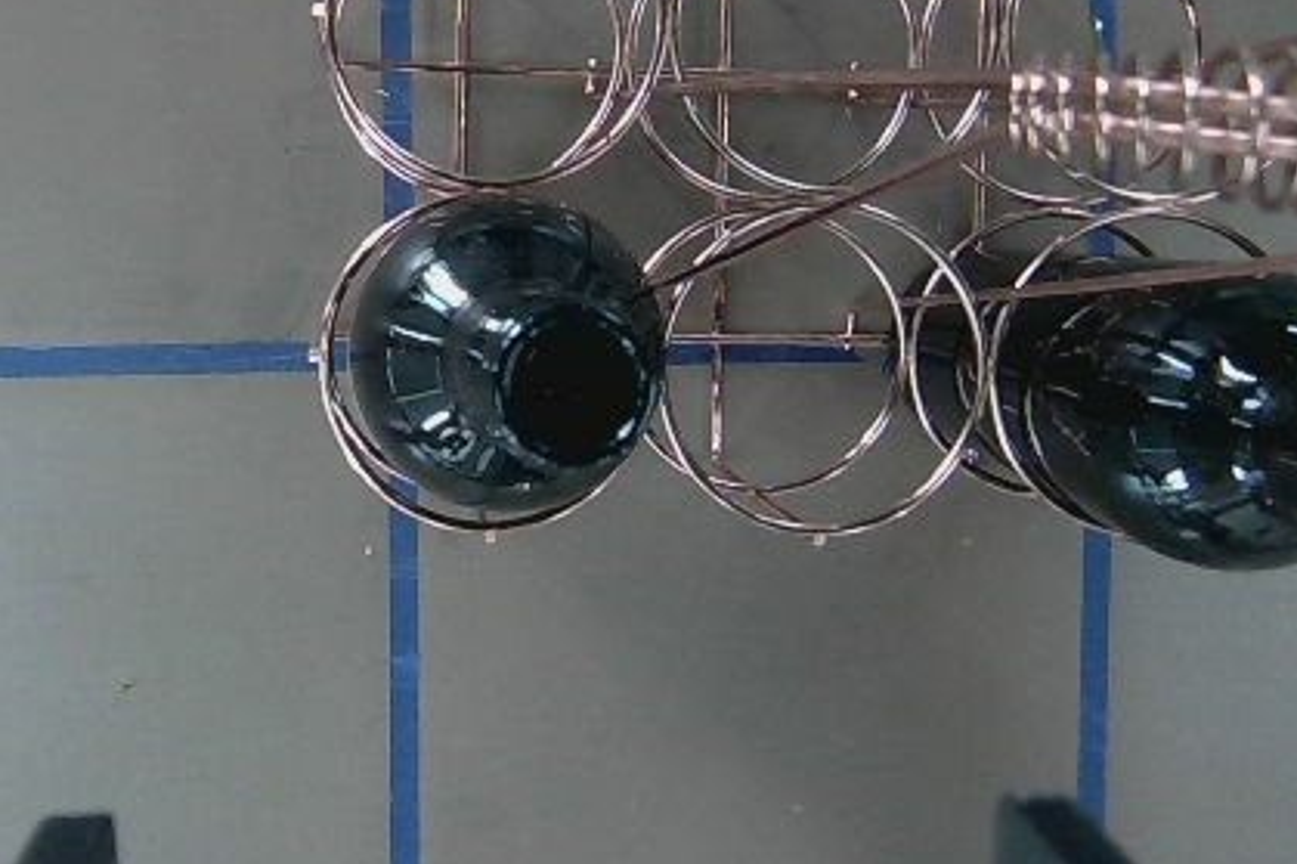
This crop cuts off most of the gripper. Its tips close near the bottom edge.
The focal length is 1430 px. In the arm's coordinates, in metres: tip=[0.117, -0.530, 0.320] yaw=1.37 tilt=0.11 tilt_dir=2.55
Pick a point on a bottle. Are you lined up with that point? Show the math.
Bottle: pixel (1227, 422)
Where the gripper would land: (443, 487)
Error right in the picture: about 0.162 m
Error up in the picture: about 0.032 m
Picture right, in the arm's axes = (cos(yaw), sin(yaw)) = (cos(1.37), sin(1.37)) = (0.199, 0.980)
Picture up, in the arm's axes = (-sin(yaw), cos(yaw)) = (-0.980, 0.199)
Move = error right * picture right + error up * picture up = 0.162 * (0.199, 0.980) + 0.032 * (-0.980, 0.199) = (0.001, 0.165) m
New position = tip + move = (0.117, -0.530) + (0.001, 0.165) = (0.118, -0.365) m
Distance to move = sqrt(0.001^2 + 0.165^2) = 0.165 m
Lined up (within 0.02 m)? 0.165 >= 0.02, so no
